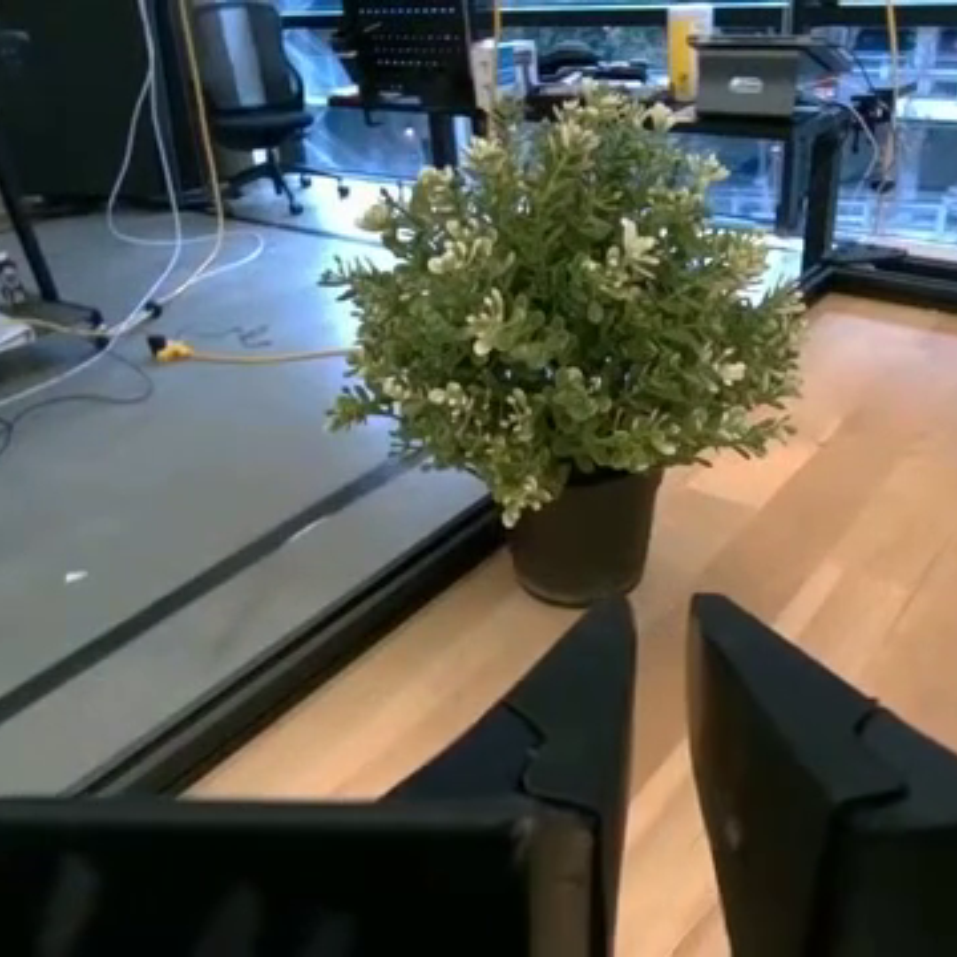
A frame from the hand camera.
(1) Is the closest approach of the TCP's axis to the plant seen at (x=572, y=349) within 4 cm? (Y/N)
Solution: Y
